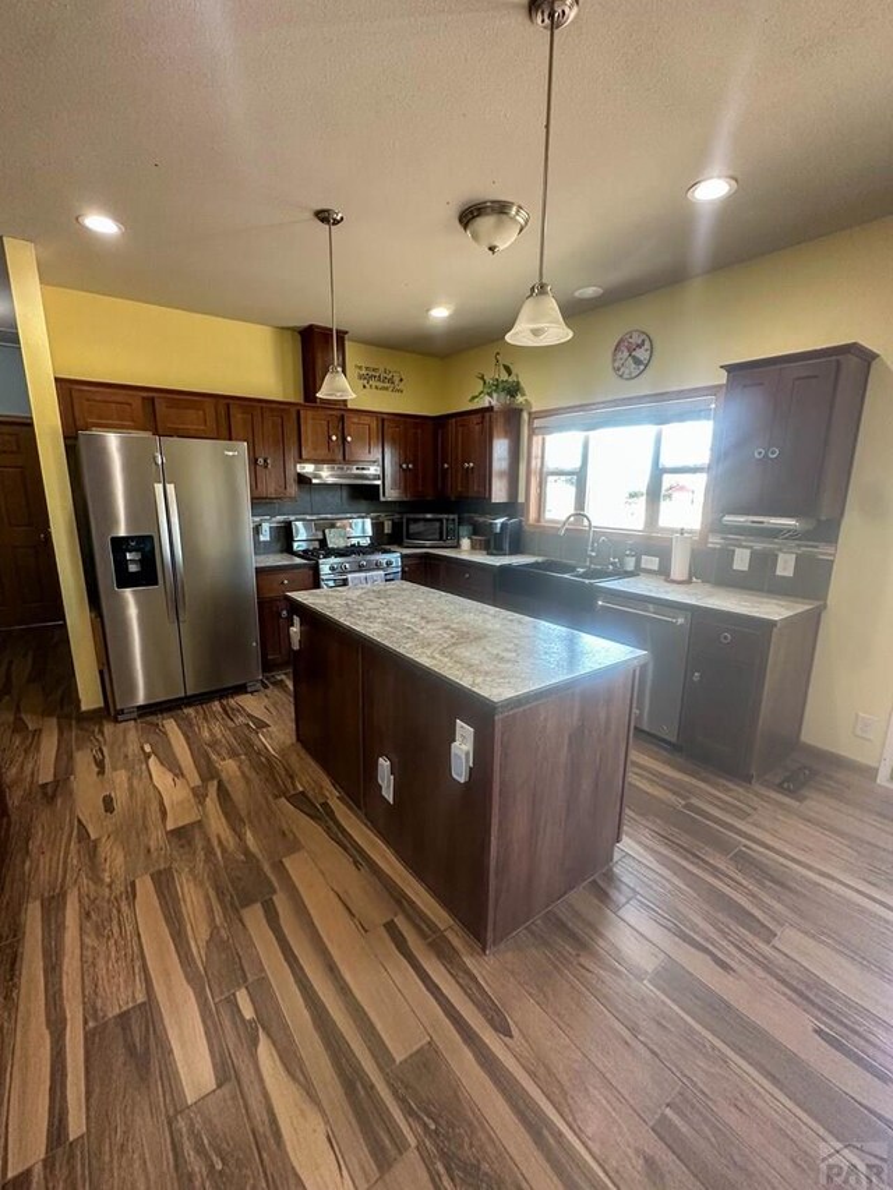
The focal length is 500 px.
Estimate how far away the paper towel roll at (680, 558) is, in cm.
318.8
